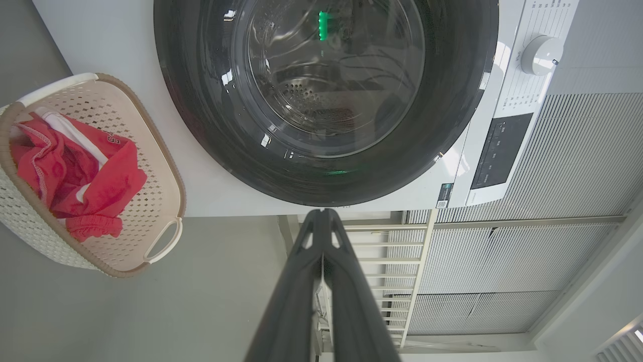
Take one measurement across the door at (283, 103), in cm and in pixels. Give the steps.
Actual span ≈ 47.3 cm
Opposite edges: (174, 103), (477, 103)
Apparent span = 477 − 174 = 303 px
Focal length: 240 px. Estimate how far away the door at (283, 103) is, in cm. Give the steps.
Distance from the camera = focal length × actual span ÷ apparent span = 240 × 47.3 ÷ 303 = 37.5 cm
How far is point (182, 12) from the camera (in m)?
0.313
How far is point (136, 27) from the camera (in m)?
0.353
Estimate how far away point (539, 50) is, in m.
0.384
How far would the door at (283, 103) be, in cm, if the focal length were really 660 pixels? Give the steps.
Distance from the camera = focal length × actual span ÷ apparent span = 660 × 47.3 ÷ 303 = 103.0 cm
